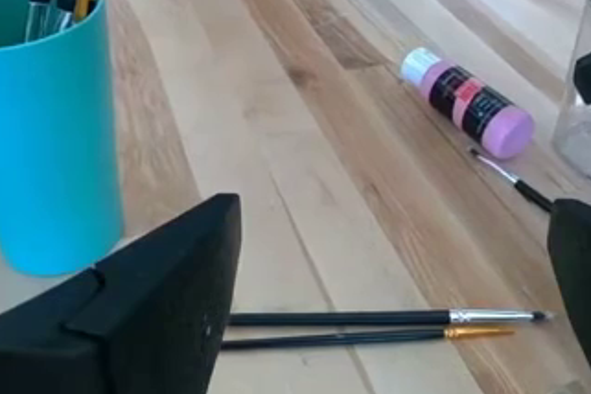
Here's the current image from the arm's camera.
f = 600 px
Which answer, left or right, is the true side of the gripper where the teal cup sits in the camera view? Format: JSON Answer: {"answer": "left"}
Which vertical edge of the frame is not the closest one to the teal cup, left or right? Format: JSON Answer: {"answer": "right"}
